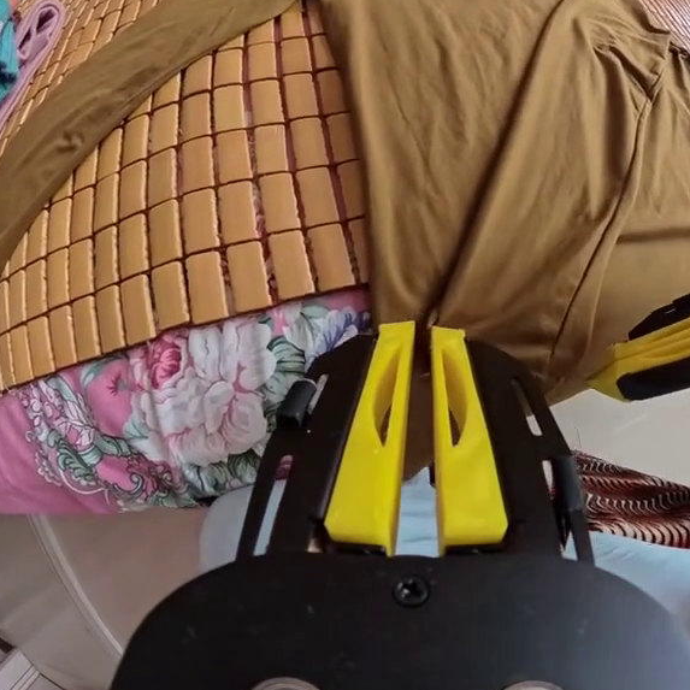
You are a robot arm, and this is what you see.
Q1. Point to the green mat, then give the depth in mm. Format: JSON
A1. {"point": null, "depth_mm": null}

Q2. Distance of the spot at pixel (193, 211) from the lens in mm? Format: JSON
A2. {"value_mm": 196}

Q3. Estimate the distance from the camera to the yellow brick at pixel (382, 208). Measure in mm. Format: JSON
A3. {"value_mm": null}

